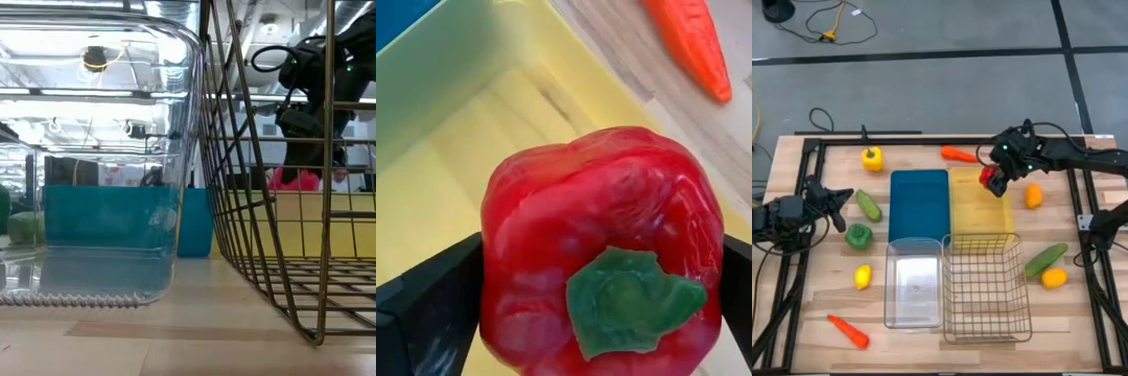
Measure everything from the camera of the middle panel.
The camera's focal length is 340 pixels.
The spot at (x=626, y=210) is how far from the red bell pepper at (x=602, y=248)?

10mm

Please tell me the depth of the red bell pepper at (x=602, y=248) as seen from the camera.
1. 79mm 2. 151mm

1. 79mm

How far away from the viewer does the spot at (x=686, y=343) sit?
1. 82mm 2. 41mm

1. 82mm

How much distance lies between the spot at (x=686, y=343) and the spot at (x=635, y=198), point to point?
1. 39mm 2. 13mm 3. 22mm

1. 39mm

Please tell me the depth of the spot at (x=521, y=170) as seen from the camera.
1. 88mm 2. 191mm 3. 416mm

1. 88mm

